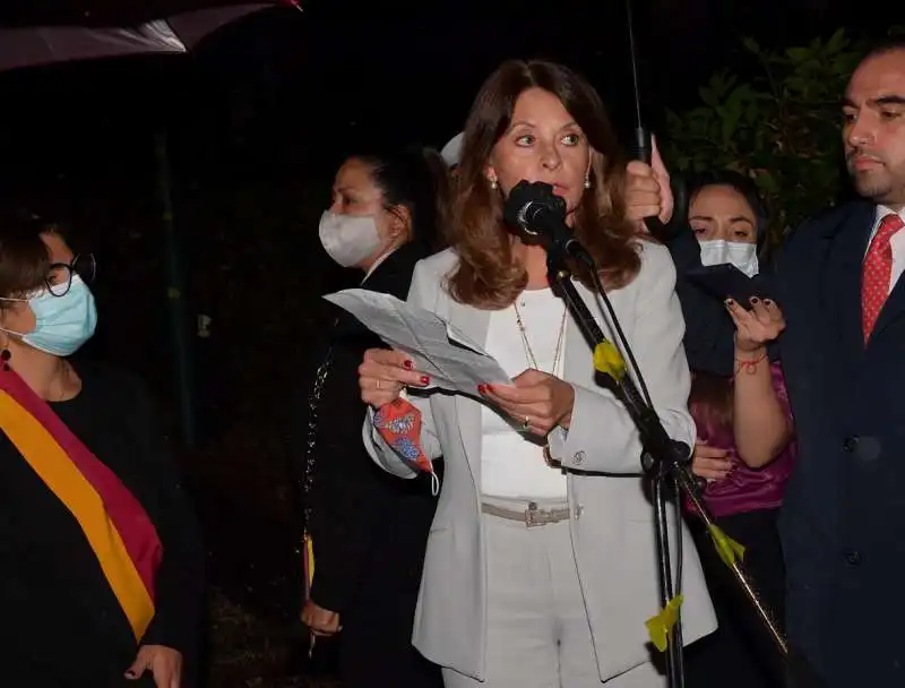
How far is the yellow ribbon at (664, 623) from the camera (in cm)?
247.7
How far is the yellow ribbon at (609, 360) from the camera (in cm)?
247.3
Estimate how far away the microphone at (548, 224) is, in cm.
264.5
